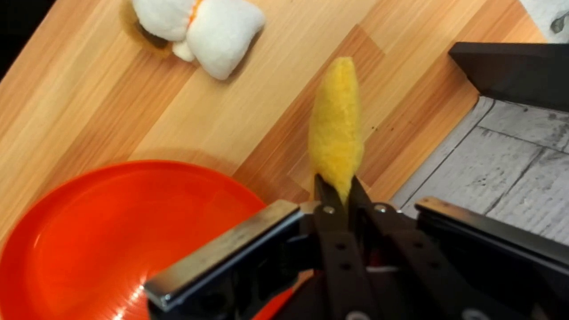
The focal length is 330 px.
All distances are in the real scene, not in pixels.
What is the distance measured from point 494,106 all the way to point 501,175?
0.188ft

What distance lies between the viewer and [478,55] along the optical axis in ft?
0.637

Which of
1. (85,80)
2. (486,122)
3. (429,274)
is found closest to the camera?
(429,274)

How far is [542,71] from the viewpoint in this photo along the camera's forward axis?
161 millimetres

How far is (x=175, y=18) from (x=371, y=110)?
0.457 ft

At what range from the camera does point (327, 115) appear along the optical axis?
15.5 centimetres

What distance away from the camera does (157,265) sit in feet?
0.784

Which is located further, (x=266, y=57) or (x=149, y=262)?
(x=149, y=262)

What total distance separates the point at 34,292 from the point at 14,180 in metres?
0.081

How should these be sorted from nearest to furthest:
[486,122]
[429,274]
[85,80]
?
[429,274]
[85,80]
[486,122]

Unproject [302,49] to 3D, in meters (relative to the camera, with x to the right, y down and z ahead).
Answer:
(0.011, -0.072, 0.210)

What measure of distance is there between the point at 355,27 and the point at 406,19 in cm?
3.5

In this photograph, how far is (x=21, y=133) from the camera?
7.76 inches

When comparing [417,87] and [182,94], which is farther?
[417,87]

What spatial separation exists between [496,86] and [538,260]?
15.5 centimetres

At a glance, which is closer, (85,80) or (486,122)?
(85,80)

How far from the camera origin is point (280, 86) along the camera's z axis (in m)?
0.216

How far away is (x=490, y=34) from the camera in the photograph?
22.3 centimetres

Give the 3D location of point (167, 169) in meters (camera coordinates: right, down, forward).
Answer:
(-0.077, 0.005, 0.213)

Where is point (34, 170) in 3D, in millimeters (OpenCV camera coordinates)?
(-158, 6, 205)

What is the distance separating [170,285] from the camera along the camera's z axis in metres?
0.082

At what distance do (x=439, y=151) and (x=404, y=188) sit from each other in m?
0.038

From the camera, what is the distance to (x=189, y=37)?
166mm
